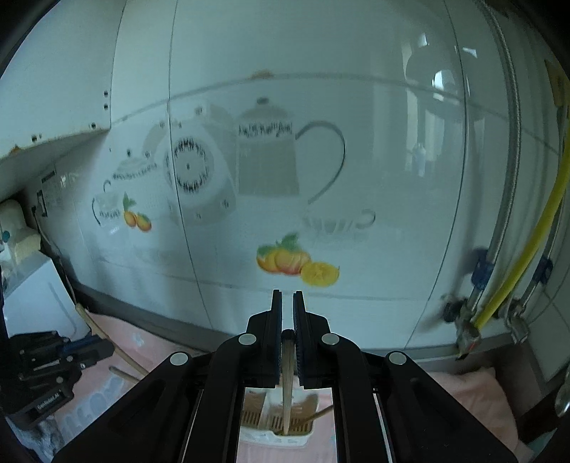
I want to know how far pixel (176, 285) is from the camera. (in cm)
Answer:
roughly 32.2 centimetres
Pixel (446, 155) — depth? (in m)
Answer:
roughly 0.166 metres
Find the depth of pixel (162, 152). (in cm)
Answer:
roughly 22.4 centimetres
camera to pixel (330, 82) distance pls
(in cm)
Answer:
roughly 16.2 centimetres
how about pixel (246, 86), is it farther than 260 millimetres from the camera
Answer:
nope
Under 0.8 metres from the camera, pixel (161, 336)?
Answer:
yep
